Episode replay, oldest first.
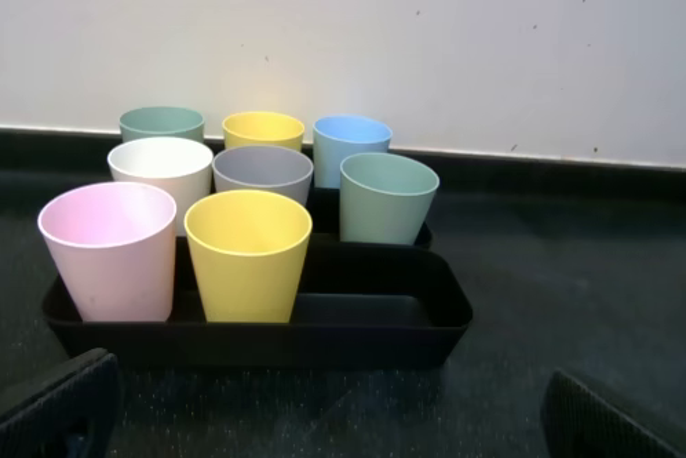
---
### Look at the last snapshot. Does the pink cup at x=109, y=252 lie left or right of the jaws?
Left.

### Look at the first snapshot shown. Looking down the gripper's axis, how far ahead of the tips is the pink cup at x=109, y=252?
145 mm.

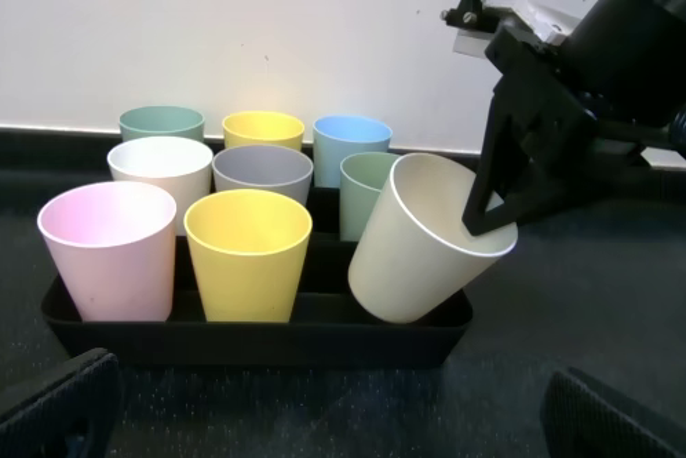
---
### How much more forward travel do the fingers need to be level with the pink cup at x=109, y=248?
144 mm.

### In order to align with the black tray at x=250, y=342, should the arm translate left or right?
Left.

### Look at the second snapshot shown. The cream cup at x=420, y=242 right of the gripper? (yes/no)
Yes.

